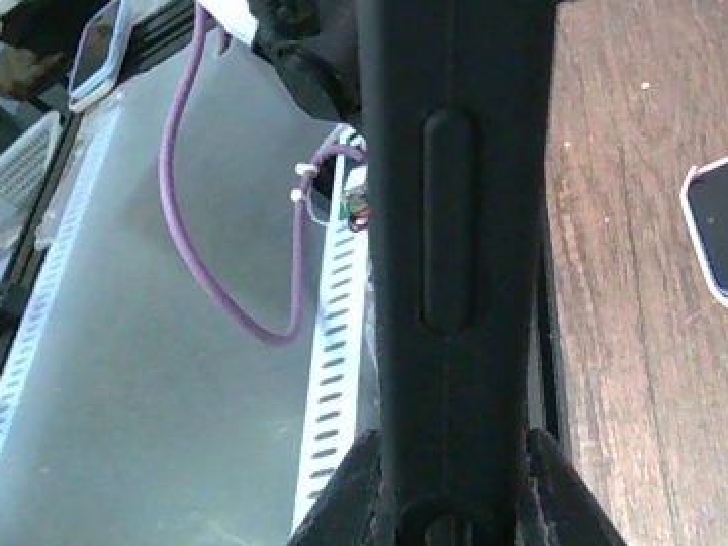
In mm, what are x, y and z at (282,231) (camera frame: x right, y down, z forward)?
(-59, -31, 585)

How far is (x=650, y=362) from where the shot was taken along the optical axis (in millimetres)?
353

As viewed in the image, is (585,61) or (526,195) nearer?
(526,195)

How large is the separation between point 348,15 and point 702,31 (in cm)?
20.0

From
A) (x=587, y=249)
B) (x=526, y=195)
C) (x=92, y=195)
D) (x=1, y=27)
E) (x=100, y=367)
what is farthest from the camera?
(x=1, y=27)

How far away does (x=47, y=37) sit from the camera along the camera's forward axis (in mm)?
1438

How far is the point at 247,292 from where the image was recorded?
22.69 inches

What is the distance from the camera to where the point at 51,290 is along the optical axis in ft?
2.537

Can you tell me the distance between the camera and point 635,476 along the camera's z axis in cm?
33.6

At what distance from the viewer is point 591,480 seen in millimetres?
348

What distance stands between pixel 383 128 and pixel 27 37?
62.27 inches

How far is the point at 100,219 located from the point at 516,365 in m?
0.772

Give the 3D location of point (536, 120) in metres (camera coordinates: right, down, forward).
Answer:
(0.012, -0.010, 0.051)

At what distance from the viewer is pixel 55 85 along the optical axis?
5.200ft

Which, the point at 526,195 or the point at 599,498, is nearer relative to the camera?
the point at 526,195

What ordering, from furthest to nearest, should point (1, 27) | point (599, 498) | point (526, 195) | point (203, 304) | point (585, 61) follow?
point (1, 27), point (203, 304), point (585, 61), point (599, 498), point (526, 195)

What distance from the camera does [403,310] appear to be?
6.0 cm

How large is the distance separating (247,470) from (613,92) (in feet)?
1.018

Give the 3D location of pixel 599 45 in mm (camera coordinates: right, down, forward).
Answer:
(145, -140, 466)

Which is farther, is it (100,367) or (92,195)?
(92,195)

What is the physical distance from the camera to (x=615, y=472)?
1.124 feet

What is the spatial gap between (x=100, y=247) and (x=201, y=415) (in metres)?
0.278

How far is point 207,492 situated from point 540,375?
229 millimetres
